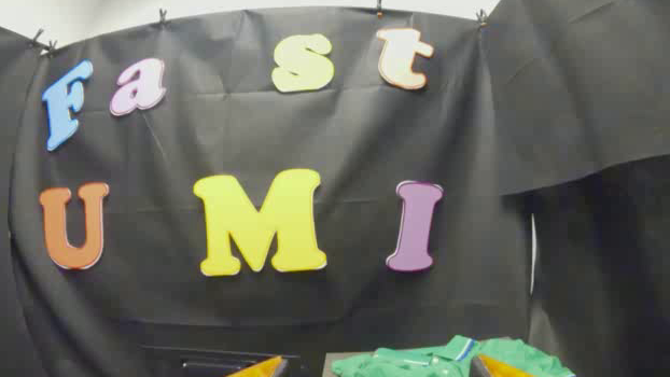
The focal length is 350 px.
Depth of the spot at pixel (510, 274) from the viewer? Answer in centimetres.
92.9 cm
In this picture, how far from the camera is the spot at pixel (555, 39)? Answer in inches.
25.9 in
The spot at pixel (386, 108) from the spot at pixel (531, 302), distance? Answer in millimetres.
836 mm
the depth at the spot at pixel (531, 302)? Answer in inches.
36.0 in
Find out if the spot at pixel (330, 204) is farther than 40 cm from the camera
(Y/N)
Y
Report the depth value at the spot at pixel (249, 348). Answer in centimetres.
90.0 cm
